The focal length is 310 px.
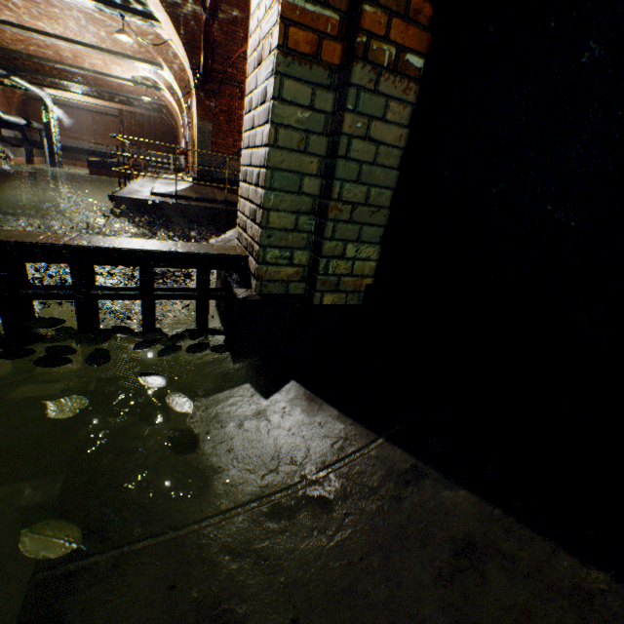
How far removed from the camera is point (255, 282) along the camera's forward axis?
1.70 m

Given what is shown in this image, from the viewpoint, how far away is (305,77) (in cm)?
139

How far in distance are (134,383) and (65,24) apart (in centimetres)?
1538

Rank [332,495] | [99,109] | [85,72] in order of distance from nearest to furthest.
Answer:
[332,495] → [85,72] → [99,109]

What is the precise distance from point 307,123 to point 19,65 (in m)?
26.2

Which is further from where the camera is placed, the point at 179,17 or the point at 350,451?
the point at 179,17

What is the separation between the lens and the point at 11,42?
1353 cm

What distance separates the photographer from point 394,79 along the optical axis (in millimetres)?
1387

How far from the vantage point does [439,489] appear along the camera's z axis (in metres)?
0.97

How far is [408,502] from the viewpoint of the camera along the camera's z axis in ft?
3.17

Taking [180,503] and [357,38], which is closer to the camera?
[180,503]

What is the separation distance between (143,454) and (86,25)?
15.4m

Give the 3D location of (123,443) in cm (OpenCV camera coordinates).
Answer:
(-75, 52, 123)

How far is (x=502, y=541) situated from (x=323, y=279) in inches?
48.4

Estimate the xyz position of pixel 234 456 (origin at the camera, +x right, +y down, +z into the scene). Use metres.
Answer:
(-0.30, 0.56, 1.20)

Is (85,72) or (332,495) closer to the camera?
(332,495)

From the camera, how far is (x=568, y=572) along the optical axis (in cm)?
74

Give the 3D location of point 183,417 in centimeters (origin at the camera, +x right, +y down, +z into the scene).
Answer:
(-57, 47, 139)

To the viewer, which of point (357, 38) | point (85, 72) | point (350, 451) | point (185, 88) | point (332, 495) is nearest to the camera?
point (332, 495)

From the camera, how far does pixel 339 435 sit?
4.02 feet

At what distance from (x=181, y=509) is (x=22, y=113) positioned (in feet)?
151

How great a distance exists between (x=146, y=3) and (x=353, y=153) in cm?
1051

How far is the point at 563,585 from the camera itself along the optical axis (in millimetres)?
724
